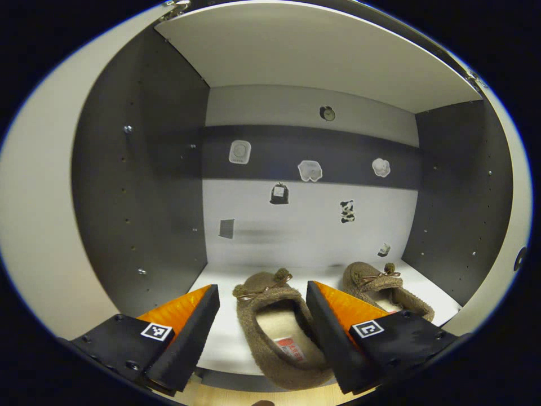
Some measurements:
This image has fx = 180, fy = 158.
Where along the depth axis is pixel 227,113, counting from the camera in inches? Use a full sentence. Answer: The photo places pixel 227,113 at a depth of 11.9 inches.
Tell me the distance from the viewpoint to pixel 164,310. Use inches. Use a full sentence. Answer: The scene depth at pixel 164,310 is 3.2 inches.
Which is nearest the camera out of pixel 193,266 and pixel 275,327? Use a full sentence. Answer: From the camera's viewpoint, the closer of pixel 193,266 and pixel 275,327 is pixel 275,327.
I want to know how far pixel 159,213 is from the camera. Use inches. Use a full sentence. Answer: Measured from the camera, pixel 159,213 is 7.7 inches away.
